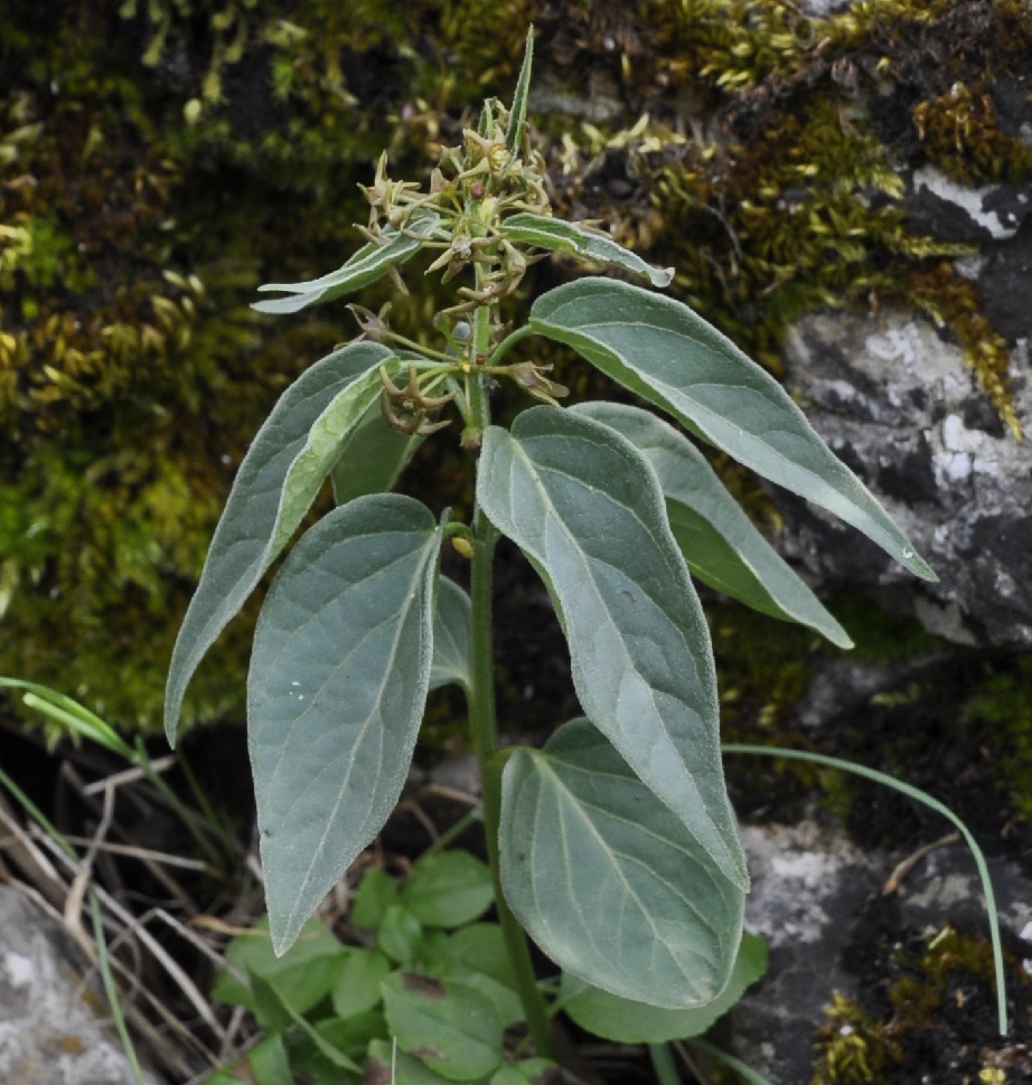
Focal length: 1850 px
the green grass blade at 938,810 how wide
Measure in millimetres. A rough figure will do.
=> Around 2 mm
From where this photo was taken, how far away is the upright stem at 491,777 (millimetres)? A rough figure will do.
=> Around 338 mm
The upright stem at 491,777: how wide (millimetres)? A rough figure will do.
=> Around 3 mm
Sanity check: how long is the green leaf at 618,604 really (millimetres)? A rough figure will do.
=> Around 80 mm
The green grass blade at 938,810 and the green leaf at 618,604: distance (millimetres)? A rough figure will do.
=> Around 119 mm
Which one is more in the foreground, the green leaf at 618,604 or the green grass blade at 938,810?
=> The green leaf
